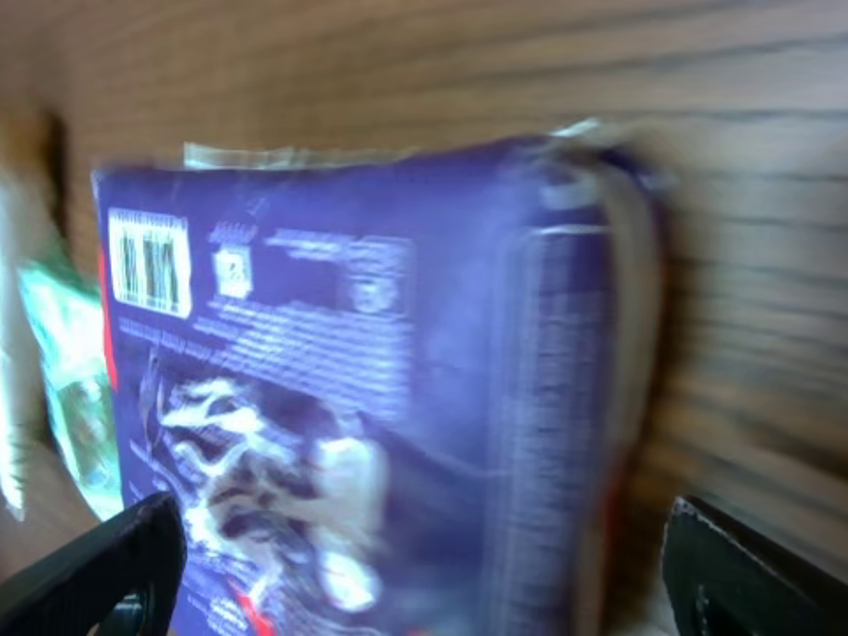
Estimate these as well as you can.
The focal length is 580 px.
Input: So if I just push forward from here, do I pass within 0.01 meters of the purple pack?
Output: No
Input: Determine the left-right offset of the green packet at (59,292) from the fingertips. (Unit: metres) A rough figure will do. Count right as positive.
Output: -0.14
Input: How far forward is the green packet at (59,292), measured from the fingertips along where the gripper points in metres? A rough figure will do.
Output: 0.13
